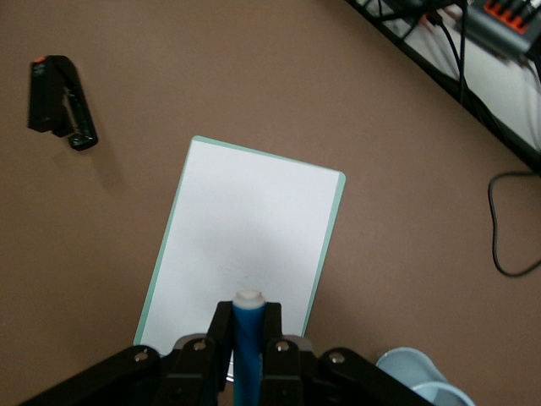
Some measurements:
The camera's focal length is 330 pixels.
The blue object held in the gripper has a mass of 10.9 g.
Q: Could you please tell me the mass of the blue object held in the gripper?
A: The blue object held in the gripper has a mass of 10.9 g.
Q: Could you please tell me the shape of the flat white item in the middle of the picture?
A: It is rectangular.
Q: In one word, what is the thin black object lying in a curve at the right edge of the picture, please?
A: Cable
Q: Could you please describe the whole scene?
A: A gripper at the bottom of the view holds a blue, cylindrical object with a white tip over a brown surface. A white board with a pale green border lies in the middle, with a black object to the upper left and a light blue item near the bottom right. Dark cables and some electronic equipment are visible in the upper right.
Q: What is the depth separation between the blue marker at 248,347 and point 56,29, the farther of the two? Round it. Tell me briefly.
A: Point 56,29 is farther by 35cm.
